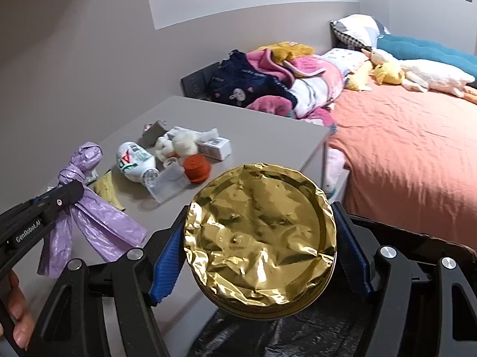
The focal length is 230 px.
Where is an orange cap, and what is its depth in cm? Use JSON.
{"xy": [198, 169], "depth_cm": 32.1}
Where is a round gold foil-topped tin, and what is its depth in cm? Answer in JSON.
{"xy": [261, 234], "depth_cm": 9.2}
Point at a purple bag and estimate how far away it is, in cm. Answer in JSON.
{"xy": [108, 228], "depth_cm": 15.2}
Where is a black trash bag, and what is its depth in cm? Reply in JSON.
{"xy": [274, 345], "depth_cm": 33.2}
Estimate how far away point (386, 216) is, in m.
0.728
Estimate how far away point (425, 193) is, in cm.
62.7
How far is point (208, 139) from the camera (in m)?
0.375
